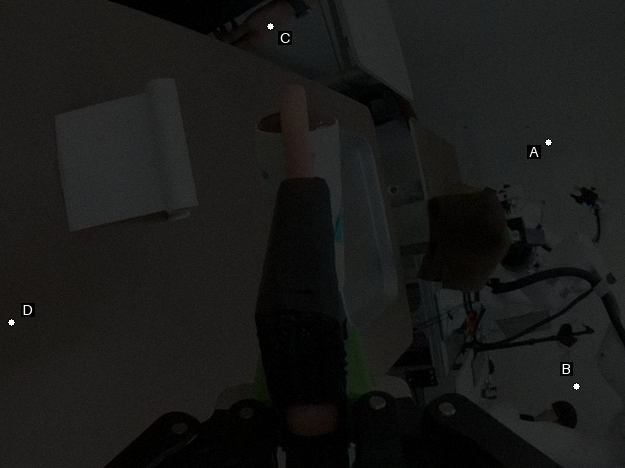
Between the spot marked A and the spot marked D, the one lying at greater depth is the spot marked A.
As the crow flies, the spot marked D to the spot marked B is 3696 millimetres.
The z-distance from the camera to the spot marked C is 749 millimetres.
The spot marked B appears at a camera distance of 2924 millimetres.
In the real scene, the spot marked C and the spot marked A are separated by 3146 millimetres, point to point.
